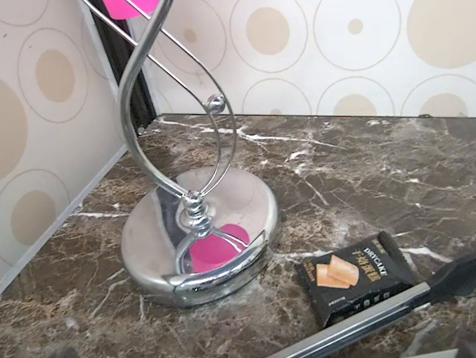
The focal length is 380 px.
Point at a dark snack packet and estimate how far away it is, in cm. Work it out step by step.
Position in the image: (356, 278)
Endpoints: (309, 296), (401, 253)
Size in pixels = √((401 - 309)² + (296 - 253)²) = 102 px
Real size ≈ 8.0 cm
Depth = focal length · real size / size in pixels = 380 · 8.0 / 102 = 29.8 cm
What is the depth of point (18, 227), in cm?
40.6
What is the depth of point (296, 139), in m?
0.451
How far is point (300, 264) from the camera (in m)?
0.294
